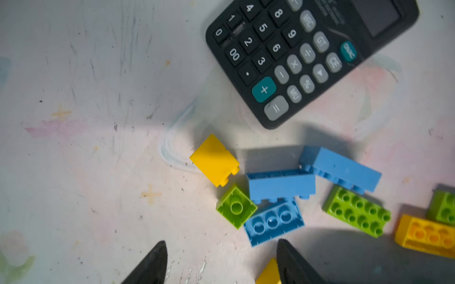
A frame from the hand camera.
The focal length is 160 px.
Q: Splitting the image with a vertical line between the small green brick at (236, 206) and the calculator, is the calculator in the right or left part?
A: Right
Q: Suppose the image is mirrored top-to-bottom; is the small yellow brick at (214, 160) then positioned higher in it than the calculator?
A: Yes
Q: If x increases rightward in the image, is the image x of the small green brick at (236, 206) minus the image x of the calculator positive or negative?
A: Negative
